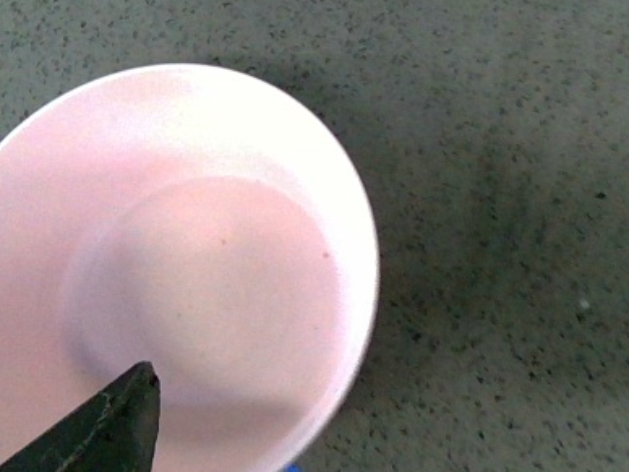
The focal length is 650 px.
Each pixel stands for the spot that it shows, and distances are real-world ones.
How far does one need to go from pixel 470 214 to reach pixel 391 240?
2.6 centimetres

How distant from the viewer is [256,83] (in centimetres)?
17.1

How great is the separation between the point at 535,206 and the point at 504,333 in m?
0.04

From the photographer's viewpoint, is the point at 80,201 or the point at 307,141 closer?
the point at 307,141

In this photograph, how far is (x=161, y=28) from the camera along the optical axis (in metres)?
0.24

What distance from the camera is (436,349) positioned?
0.614ft

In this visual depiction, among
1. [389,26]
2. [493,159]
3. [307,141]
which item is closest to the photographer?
[307,141]

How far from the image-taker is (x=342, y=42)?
8.78 inches

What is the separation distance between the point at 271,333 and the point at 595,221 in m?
0.10

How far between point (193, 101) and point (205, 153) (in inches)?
0.93

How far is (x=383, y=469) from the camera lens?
180 millimetres

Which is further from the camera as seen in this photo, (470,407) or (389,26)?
(389,26)

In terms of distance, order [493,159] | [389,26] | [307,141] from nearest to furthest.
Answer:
[307,141] < [493,159] < [389,26]

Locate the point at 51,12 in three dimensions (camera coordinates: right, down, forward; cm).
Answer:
(-9.8, -8.4, 24.9)

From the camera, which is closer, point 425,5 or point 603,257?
point 603,257

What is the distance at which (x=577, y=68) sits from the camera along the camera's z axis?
0.20 metres

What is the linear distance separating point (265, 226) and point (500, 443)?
97mm

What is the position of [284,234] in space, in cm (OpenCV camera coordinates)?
(-0.9, -0.1, 20.7)

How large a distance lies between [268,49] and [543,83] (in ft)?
0.31

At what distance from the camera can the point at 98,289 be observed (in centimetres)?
21.2

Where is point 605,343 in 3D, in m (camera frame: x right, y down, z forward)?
(0.084, 0.031, 0.179)

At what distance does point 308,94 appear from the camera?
21.8cm

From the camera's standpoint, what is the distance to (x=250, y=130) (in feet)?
0.64
